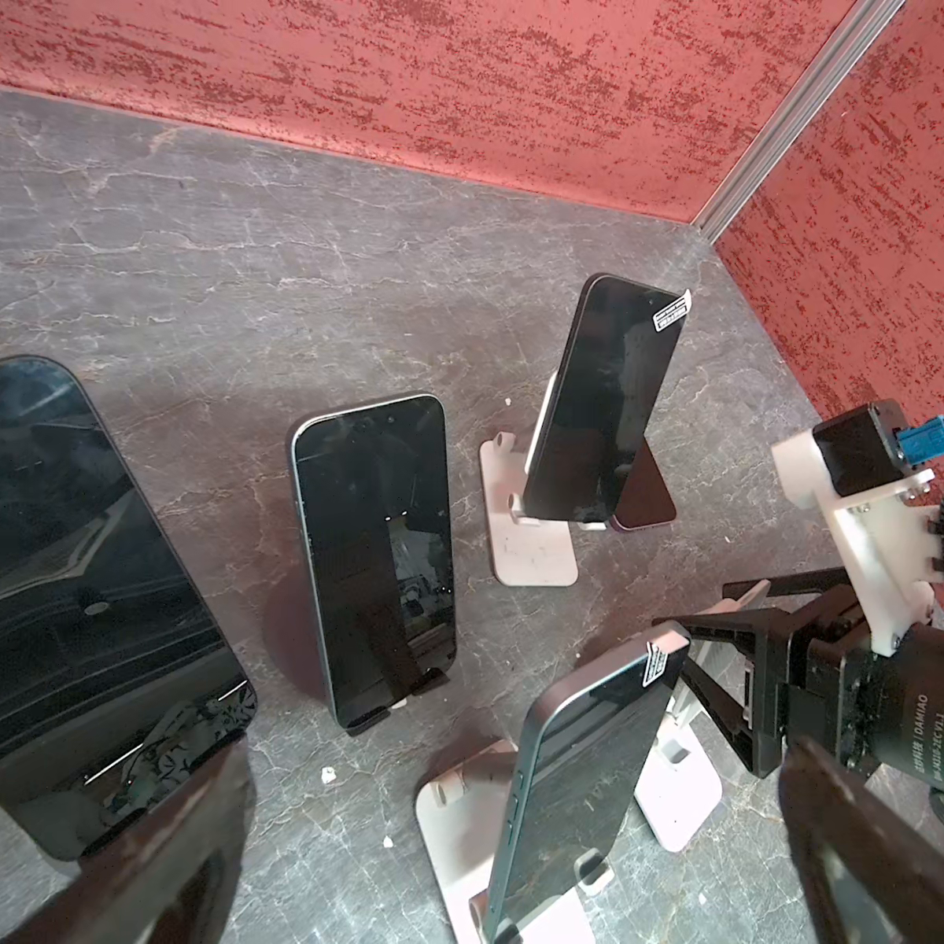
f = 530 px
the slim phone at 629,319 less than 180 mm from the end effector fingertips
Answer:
no
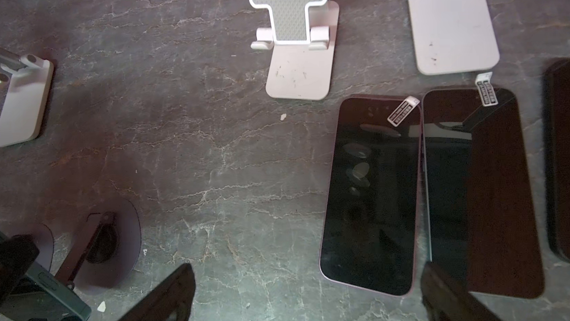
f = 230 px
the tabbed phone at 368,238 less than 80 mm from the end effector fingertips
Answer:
no
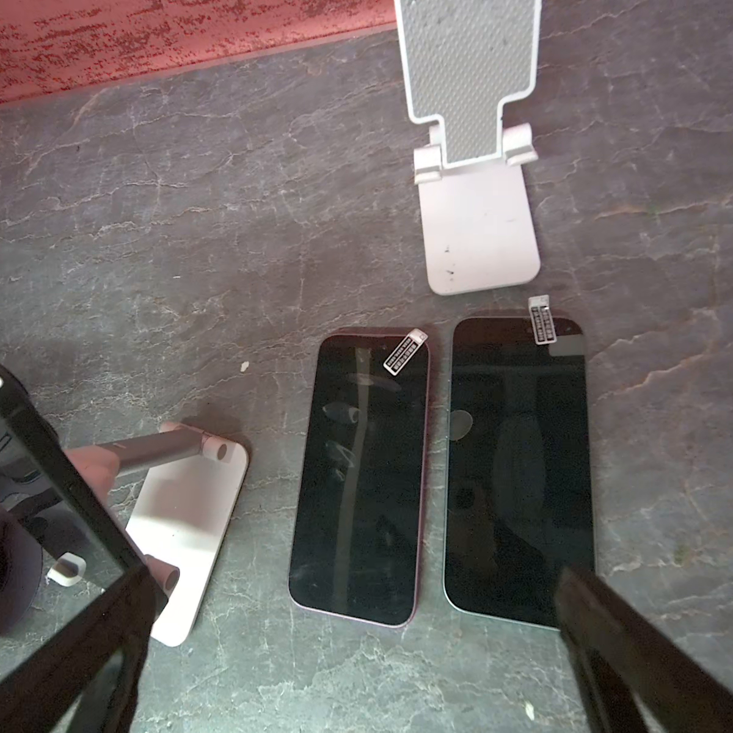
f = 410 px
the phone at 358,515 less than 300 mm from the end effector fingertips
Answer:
yes
